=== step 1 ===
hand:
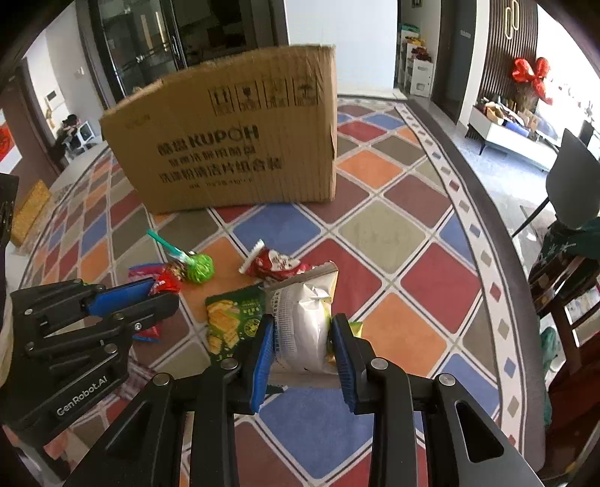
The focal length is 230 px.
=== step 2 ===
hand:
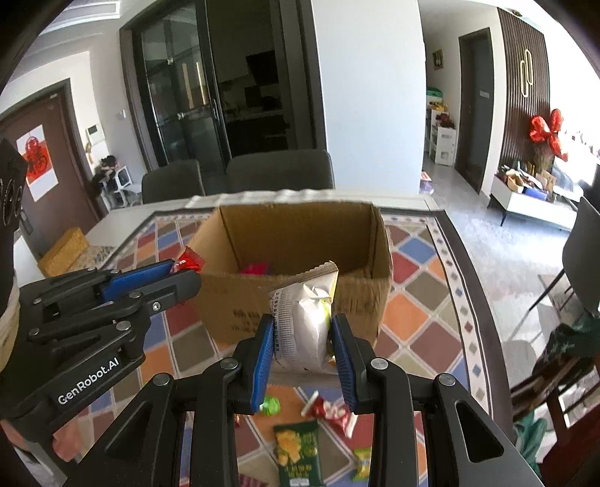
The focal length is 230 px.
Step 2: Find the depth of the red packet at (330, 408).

21.8 cm

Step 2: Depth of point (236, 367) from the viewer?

7.4 cm

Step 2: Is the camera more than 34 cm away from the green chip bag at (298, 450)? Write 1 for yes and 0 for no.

0

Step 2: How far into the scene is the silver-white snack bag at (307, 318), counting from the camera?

10.3 cm

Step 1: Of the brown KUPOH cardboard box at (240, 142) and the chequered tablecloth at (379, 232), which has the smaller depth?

the brown KUPOH cardboard box

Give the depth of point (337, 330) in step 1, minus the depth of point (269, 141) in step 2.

-301.2 cm

